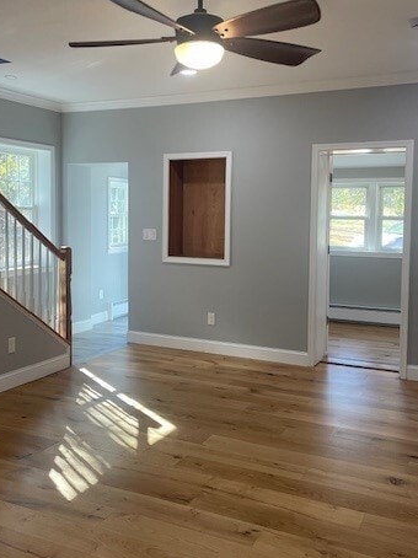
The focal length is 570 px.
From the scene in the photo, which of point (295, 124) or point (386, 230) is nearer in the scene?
point (295, 124)

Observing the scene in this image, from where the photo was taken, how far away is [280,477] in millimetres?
3173

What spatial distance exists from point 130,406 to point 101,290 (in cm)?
348

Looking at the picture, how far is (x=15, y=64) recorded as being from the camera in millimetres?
4527

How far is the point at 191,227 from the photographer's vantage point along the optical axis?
6.23 m

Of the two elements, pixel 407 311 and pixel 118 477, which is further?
pixel 407 311

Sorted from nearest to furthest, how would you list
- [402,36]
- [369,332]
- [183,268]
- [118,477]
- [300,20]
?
[300,20] → [118,477] → [402,36] → [183,268] → [369,332]

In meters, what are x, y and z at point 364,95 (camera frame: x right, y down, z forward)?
(1.38, -1.63, 5.03)

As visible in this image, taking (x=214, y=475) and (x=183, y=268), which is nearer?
(x=214, y=475)

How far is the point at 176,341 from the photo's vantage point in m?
6.06

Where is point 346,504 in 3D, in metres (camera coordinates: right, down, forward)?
(0.68, 1.12, 2.91)

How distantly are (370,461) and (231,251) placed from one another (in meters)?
2.75

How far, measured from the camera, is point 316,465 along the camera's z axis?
3.34 metres

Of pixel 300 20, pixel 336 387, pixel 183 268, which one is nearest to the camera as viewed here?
pixel 300 20

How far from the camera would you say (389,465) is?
3386mm

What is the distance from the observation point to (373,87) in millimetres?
4986

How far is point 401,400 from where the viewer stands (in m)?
4.59

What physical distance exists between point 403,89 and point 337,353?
272 cm

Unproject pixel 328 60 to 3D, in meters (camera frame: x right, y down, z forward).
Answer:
(0.93, -1.70, 4.38)

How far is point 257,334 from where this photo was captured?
5.68 metres

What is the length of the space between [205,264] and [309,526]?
135 inches

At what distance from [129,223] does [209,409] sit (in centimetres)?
267

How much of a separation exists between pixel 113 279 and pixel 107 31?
456 cm
